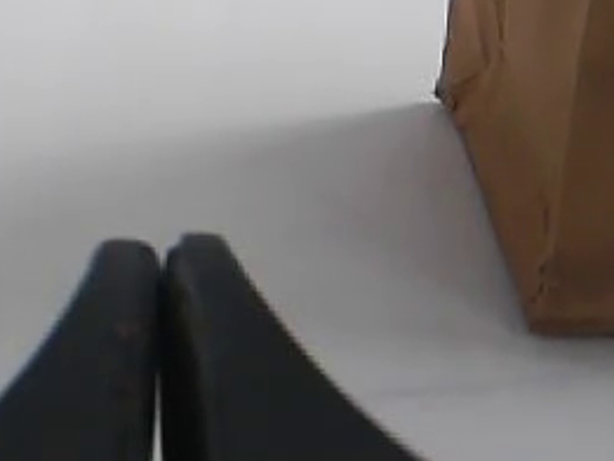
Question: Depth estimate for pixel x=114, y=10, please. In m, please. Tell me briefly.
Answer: 0.524 m.

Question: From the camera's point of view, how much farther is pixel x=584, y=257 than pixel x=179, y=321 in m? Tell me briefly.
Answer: Around 0.256 m, I think.

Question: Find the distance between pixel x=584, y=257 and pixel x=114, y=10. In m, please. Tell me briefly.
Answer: Around 0.260 m, point to point.

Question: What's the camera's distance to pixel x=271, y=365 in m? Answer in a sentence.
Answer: The camera is 0.094 m from pixel x=271, y=365.

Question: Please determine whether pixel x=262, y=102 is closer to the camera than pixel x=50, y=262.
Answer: no

